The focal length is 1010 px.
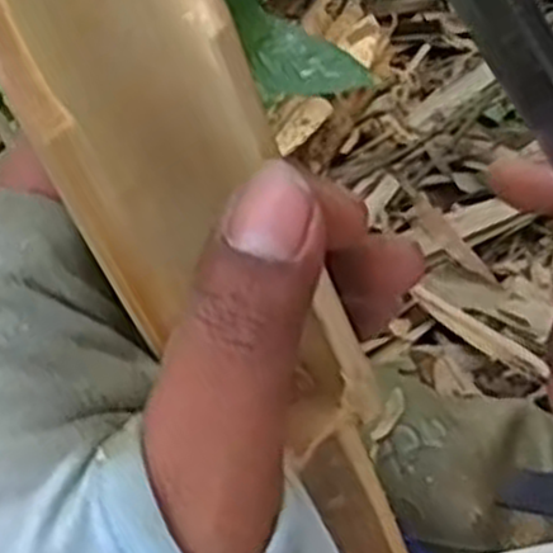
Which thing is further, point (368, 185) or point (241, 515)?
point (368, 185)

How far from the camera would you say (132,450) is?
168 millimetres

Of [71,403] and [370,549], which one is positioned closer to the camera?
[71,403]

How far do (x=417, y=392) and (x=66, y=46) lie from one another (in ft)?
1.621

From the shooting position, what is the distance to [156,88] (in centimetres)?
18.0

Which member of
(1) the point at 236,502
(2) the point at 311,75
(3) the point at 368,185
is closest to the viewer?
(1) the point at 236,502

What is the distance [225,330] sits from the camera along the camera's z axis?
173mm

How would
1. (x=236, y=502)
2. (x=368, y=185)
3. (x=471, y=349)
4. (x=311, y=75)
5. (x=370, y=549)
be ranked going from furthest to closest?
(x=368, y=185), (x=471, y=349), (x=311, y=75), (x=370, y=549), (x=236, y=502)

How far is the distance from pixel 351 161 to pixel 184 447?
2.299 ft

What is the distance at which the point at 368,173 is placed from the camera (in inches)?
33.20

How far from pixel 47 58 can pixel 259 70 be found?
46.5cm

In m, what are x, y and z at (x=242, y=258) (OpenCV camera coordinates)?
(-0.006, -0.003, 0.177)

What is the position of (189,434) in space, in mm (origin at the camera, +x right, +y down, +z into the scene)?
(-14, 25, 167)

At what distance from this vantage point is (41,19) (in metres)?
0.159

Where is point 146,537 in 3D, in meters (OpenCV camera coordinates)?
(-0.021, 0.041, 0.163)

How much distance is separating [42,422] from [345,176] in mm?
684

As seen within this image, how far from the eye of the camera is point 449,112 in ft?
2.932

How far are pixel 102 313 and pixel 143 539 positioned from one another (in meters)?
0.043

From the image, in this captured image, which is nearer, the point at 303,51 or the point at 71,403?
the point at 71,403

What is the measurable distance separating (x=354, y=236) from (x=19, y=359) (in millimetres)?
77

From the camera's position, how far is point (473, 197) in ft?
2.818

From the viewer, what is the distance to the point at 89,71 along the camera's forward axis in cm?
16.9

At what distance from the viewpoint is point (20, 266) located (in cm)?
18.1
